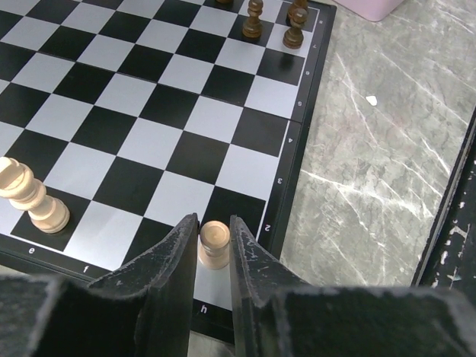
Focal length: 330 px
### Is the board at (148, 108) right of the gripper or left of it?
left

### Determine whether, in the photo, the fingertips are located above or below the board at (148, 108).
below

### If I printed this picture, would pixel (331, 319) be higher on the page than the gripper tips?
no

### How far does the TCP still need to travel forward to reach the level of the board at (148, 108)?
approx. 9.7 centimetres

